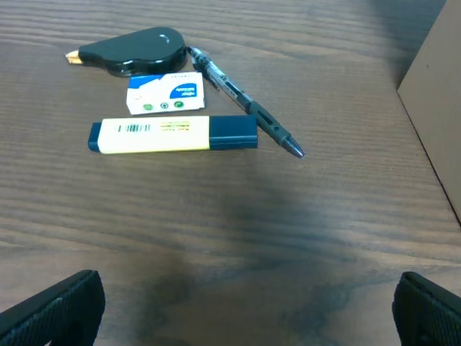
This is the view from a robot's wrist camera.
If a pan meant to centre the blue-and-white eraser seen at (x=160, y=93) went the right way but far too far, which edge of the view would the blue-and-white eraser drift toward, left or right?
right
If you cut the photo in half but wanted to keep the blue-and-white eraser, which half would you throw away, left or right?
right
